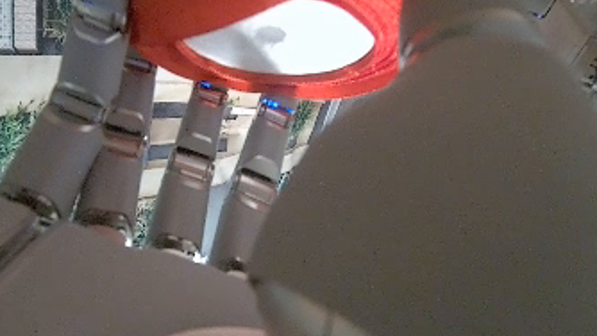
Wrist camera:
please estimate depth for the spot at pixel <167, 81> Approximately 0.673 m.
0.96 m — is the spot at pixel <6, 104> closer than that to the camera? Yes.
Measure how far the spot at pixel <6, 104> and the spot at pixel <167, 81> are from each other. Approximately 0.272 m.
